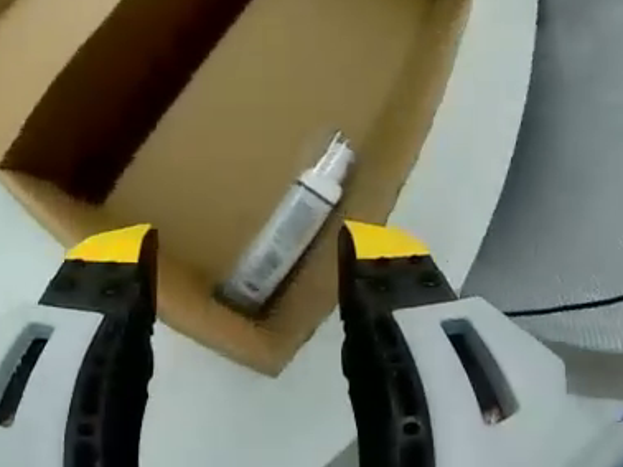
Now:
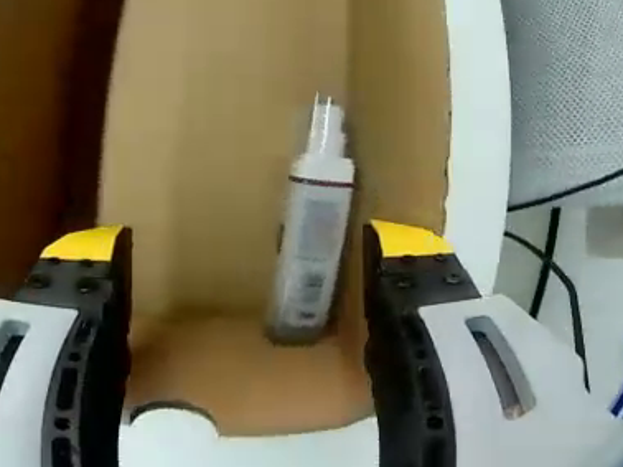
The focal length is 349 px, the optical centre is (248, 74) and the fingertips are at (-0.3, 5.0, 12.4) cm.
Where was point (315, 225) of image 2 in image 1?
[296, 220]
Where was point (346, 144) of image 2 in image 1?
[344, 177]
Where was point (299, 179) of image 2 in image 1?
[301, 183]
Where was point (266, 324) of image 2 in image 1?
[219, 281]
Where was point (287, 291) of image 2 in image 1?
[249, 260]
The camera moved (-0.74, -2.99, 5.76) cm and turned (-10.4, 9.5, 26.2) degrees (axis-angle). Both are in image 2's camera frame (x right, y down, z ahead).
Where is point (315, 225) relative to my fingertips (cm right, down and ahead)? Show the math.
Match in image 1: (296, 220)
Lens distortion: large, but it mostly cancels out here
Without the rotation = (296, 220) rotated by (10.4, -9.5, -26.2) degrees = (280, 129)
Parallax in y = 129 - 225 = -96 px
Pixels from centre = 129 - 74 = 55 px
Depth = (focal length × move down - pixels from centre × move ahead) / parallax = (349 × (-2.99) - 55 × 5.76) / (-96) = (-1043.51 - 316.8) / (-96) = -1360.31 / (-96) = 14.2 cm
Right of the camera ≈ 3.0 cm
Down from the camera ≈ 6.6 cm
From the fingertips = (right, down, depth) - fingertips = (3.0, 6.6, 14.2) - (-0.3, 5.0, 12.4) = (3.3, 1.6, 1.8) cm
Between the fingers? no
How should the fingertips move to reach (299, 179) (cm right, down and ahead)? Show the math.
Match in image 1: (301, 183)
Lens distortion: small
Without the rotation = (301, 183) rotated by (10.4, -9.5, -26.2) degrees = (270, 97)
Parallax in y = 97 - 179 = -82 px
Pixels from centre = 97 - 74 = 23 px
Depth = (focal length × move down - pixels from centre × move ahead) / parallax = (349 × (-2.99) - 23 × 5.76) / (-82) = (-1043.51 - 132.48) / (-82) = -1175.99 / (-82) = 14.3 cm
Right of the camera = (x - centre x) × depth / focal length = (299 - 248) × 14.3 / 349 = 2.1 cm
Down from the camera = (y - centre y) × depth / focal length = (179 - 74) × 14.3 / 349 = 4.3 cm
From the fingertips = (right, down, depth) - fingertips = (2.1, 4.3, 14.3) - (-0.3, 5.0, 12.4) = (2.4, -0.7, 1.9) cm
Between the fingers? no
